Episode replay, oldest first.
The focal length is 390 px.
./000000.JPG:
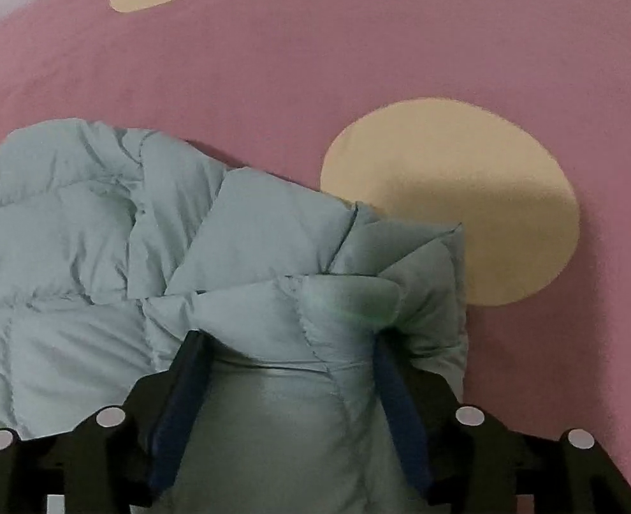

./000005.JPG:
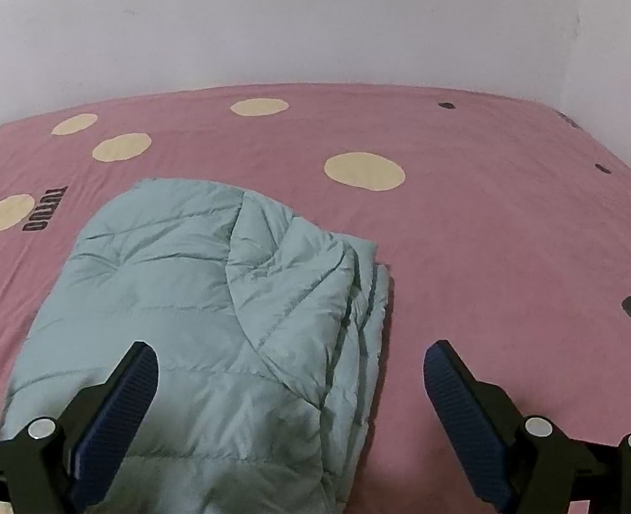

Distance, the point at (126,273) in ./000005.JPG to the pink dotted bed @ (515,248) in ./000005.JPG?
That's roughly 0.385 metres.

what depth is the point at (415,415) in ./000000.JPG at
Estimated at 0.079 metres.

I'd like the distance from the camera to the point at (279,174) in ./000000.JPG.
Somewhere near 0.147 metres.

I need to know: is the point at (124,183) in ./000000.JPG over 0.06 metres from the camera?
Yes

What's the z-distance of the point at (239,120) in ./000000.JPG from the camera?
Roughly 0.163 metres.

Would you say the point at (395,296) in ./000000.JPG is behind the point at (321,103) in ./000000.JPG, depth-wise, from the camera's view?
No

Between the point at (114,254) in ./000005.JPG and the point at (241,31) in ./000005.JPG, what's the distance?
Just about 0.647 metres.

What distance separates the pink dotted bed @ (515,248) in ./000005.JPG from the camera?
Its depth is about 0.403 metres.

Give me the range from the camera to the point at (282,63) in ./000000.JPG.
The depth is 0.182 metres.

